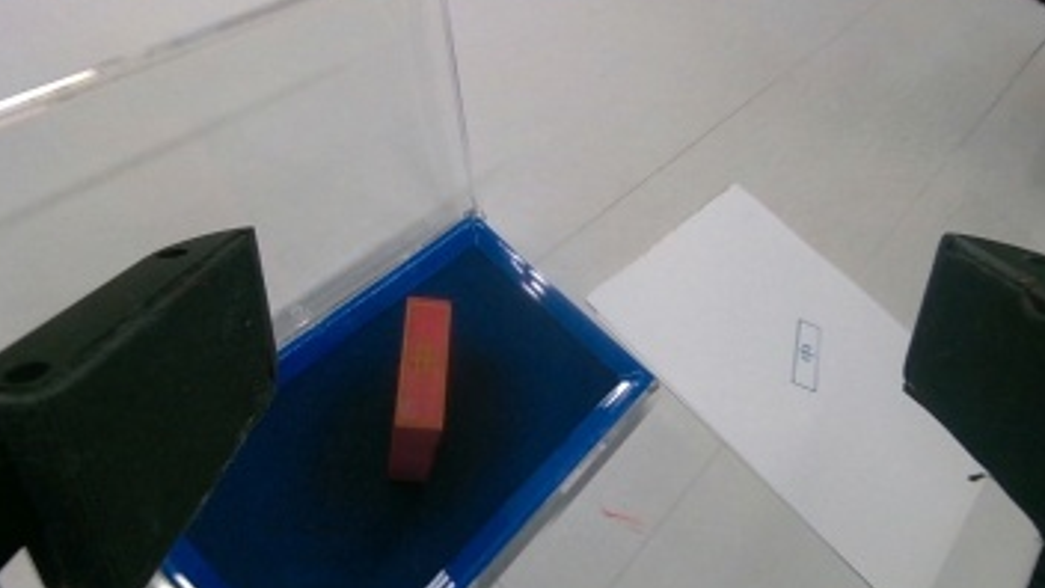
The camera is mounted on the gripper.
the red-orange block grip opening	10 mm
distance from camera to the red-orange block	143 mm
